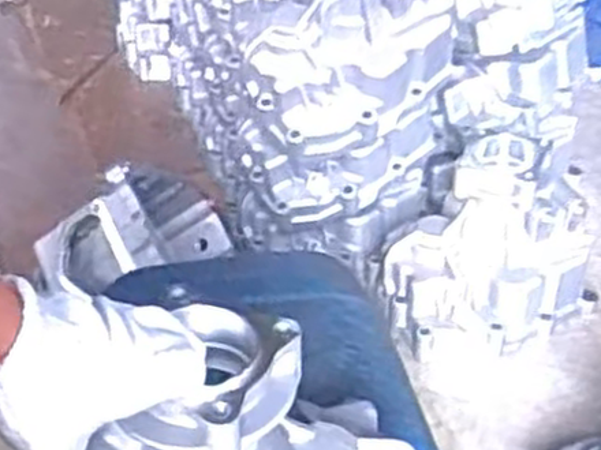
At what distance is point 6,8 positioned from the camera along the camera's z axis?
6.537 feet

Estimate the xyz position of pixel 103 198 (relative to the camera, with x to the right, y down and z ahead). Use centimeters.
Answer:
(-21.2, -2.9, 105.0)

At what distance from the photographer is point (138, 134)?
151.2 cm

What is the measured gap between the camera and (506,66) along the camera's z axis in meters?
1.27

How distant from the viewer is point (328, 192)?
3.846 ft

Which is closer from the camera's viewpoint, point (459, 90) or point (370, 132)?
point (370, 132)

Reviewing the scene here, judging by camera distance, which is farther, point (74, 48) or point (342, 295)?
point (74, 48)

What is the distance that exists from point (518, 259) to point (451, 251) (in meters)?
0.07

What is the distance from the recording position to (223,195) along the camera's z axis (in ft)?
4.69

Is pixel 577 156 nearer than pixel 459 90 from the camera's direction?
No

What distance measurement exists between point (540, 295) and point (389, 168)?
0.23 meters

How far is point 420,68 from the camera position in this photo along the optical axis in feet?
3.63

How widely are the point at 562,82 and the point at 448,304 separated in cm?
34.9

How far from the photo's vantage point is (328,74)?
3.539 ft

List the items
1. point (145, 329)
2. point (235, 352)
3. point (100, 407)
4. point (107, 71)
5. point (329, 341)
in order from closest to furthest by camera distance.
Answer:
point (100, 407) < point (145, 329) < point (235, 352) < point (329, 341) < point (107, 71)

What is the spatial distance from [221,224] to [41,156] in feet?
1.47

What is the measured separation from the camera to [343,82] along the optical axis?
108.1cm

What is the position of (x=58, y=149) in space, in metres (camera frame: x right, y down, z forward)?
(-0.387, -0.121, 1.562)

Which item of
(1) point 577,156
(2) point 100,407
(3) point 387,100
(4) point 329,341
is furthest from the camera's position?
(1) point 577,156

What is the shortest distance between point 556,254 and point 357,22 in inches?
13.16

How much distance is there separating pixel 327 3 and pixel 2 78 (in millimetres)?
864

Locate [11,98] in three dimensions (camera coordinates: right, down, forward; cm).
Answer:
(-50.4, -22.1, 170.4)

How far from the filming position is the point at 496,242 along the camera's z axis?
3.618ft
